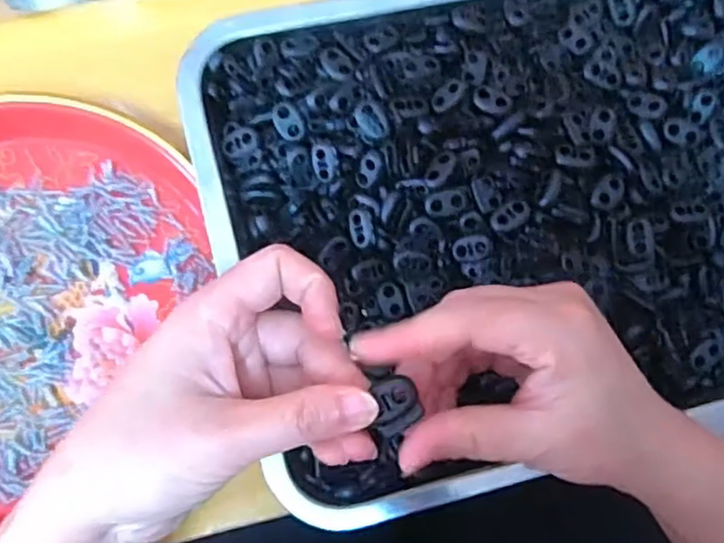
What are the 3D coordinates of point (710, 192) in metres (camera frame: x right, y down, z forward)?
(0.193, -0.044, 0.358)

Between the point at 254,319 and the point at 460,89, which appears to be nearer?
the point at 254,319

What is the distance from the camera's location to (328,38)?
37.0 centimetres

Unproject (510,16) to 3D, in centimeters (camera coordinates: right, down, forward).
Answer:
(8.4, -14.2, 37.5)

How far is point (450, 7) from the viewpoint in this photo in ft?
1.234

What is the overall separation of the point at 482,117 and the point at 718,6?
0.170 meters

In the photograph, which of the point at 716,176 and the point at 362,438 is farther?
the point at 716,176

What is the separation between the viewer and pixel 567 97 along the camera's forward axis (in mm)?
352

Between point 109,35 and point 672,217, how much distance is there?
335 mm

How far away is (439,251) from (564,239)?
6.4 centimetres

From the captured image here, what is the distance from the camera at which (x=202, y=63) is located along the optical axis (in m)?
0.361

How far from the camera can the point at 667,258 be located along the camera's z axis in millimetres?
345

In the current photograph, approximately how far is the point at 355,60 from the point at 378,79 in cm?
1.6

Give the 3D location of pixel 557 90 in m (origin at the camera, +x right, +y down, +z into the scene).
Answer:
(0.105, -0.096, 0.353)

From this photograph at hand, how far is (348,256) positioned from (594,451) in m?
0.163

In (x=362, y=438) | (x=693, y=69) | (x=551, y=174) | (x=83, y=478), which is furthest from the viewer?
(x=693, y=69)

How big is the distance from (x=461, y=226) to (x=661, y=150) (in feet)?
0.373

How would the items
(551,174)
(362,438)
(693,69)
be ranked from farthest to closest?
1. (693,69)
2. (551,174)
3. (362,438)

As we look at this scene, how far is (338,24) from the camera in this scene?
1.232 ft

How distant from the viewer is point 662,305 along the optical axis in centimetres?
34.7

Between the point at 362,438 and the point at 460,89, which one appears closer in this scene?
the point at 362,438

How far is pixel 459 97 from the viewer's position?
35.3 centimetres

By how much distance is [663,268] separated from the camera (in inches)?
13.57
